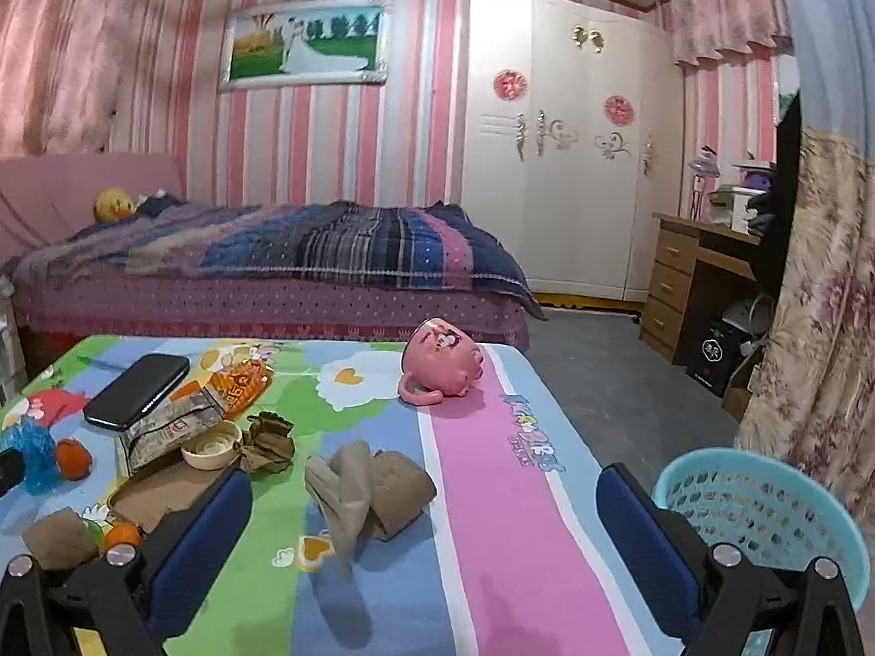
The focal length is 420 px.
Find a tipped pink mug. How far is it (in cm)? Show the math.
Position in the image: (444, 367)
Opposite edges: (415, 406), (462, 330)
Size in pixels = sqrt((462 - 415)^2 + (406 - 330)^2) = 89 px
Real size: about 9.9 cm
Depth = focal length * real size / size in pixels = 420 * 9.9 / 89 = 46.7 cm
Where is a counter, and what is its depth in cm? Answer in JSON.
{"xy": [529, 578], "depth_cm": 24.6}
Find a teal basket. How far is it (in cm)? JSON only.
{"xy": [760, 510], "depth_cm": 32.6}
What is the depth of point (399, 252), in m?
1.217
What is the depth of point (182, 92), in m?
2.549
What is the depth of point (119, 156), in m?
2.029
